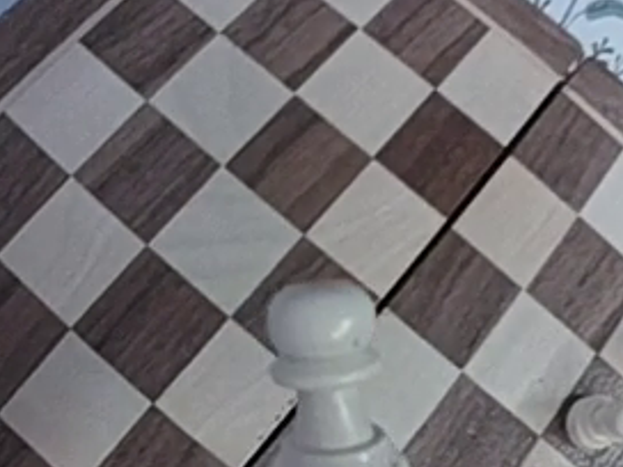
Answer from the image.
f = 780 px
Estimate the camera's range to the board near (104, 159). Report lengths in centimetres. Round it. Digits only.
21
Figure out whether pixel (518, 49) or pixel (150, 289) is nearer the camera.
pixel (150, 289)
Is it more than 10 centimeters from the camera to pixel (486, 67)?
yep
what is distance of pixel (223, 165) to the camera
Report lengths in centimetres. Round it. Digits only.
22
